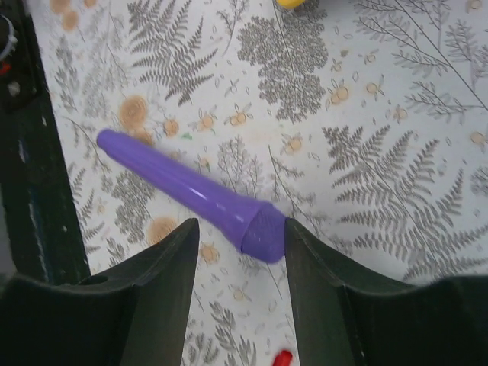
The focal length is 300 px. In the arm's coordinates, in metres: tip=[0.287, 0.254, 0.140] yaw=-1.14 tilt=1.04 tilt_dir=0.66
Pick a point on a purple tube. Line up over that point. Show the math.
Purple tube: at (249, 221)
Going straight down, the gripper lands at: (295, 225)
Offset right in the picture ≈ -0.025 m
Offset up in the picture ≈ 0.003 m
Picture right, in the arm's axes = (cos(yaw), sin(yaw)) = (cos(-1.14), sin(-1.14)) = (0.418, -0.909)
Picture up, in the arm's axes = (-sin(yaw), cos(yaw)) = (0.909, 0.418)
Move = offset right * picture right + offset up * picture up = -0.025 * (0.418, -0.909) + 0.003 * (0.909, 0.418) = (-0.008, 0.024) m
New position = tip + move = (0.287, 0.254) + (-0.008, 0.024) = (0.279, 0.278) m
Length of the move = sqrt((-0.008)^2 + 0.024^2) = 0.025 m
Lined up to begin with (within 0.02 m)? 0.025 >= 0.02, so no
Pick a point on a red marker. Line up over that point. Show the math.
Red marker: at (285, 354)
Going straight down, the gripper lands at: (295, 225)
Offset right in the picture ≈ -0.011 m
Offset up in the picture ≈ -0.112 m
Picture right, in the arm's axes = (cos(yaw), sin(yaw)) = (cos(-1.14), sin(-1.14)) = (0.418, -0.909)
Picture up, in the arm's axes = (-sin(yaw), cos(yaw)) = (0.909, 0.418)
Move = offset right * picture right + offset up * picture up = -0.011 * (0.418, -0.909) + (-0.112) * (0.909, 0.418) = (-0.106, -0.037) m
New position = tip + move = (0.287, 0.254) + (-0.106, -0.037) = (0.181, 0.217) m
Length of the move = sqrt((-0.106)^2 + (-0.037)^2) = 0.112 m
Lined up to begin with (within 0.02 m)? 0.112 >= 0.02, so no
